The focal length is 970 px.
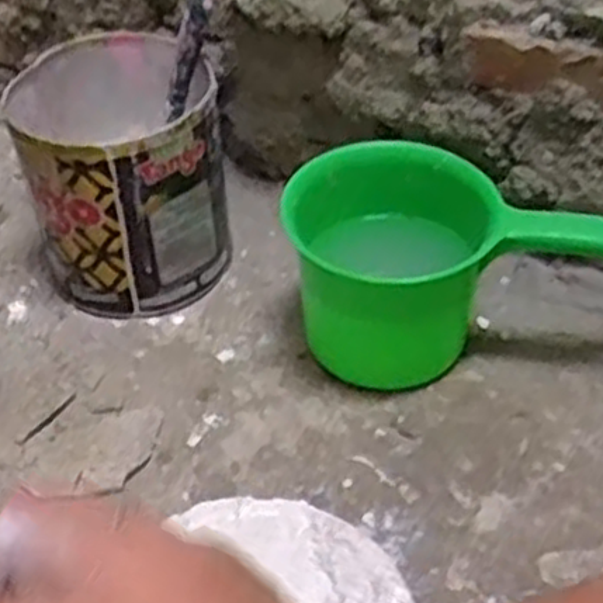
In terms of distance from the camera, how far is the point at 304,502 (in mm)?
575

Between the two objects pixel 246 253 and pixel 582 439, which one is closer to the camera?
pixel 582 439

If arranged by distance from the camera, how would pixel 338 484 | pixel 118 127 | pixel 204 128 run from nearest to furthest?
pixel 338 484 < pixel 204 128 < pixel 118 127

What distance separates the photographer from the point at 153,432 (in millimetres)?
636

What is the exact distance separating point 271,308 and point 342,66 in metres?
0.18

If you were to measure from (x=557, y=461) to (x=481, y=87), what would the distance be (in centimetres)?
25.8

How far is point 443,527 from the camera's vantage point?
0.57 m

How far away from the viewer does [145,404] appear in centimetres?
66.3

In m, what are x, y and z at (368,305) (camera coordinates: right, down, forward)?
(0.043, 0.003, 0.616)

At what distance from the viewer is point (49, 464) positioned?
1.993 ft

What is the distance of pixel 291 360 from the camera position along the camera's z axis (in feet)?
2.26

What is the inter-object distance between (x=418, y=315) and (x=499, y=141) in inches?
5.87

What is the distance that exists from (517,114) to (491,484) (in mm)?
253

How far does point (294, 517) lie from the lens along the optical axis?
22.46 inches

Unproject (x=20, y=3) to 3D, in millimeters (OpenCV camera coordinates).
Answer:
(-241, -255, 840)

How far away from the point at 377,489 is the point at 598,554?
13.4cm

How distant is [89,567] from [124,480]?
0.38 meters

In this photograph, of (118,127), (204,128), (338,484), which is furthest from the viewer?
(118,127)

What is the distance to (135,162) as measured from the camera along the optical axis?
64.4 cm

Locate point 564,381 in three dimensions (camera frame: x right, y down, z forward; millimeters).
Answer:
(177, 54, 650)

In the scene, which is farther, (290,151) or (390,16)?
(290,151)

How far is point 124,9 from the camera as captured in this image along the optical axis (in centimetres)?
79.2
